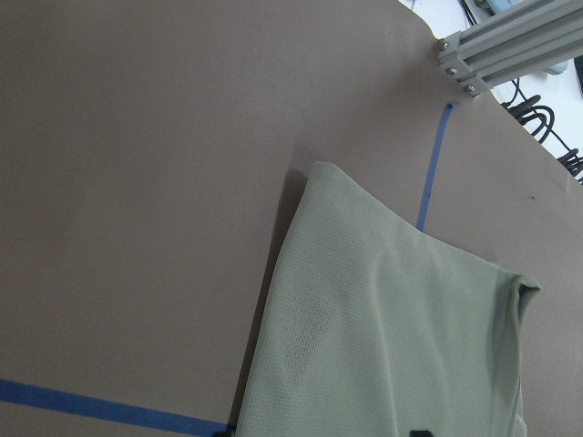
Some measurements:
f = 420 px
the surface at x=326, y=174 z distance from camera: 340 millimeters.
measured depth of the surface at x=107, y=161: 249 millimeters.
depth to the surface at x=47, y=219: 229 millimeters.
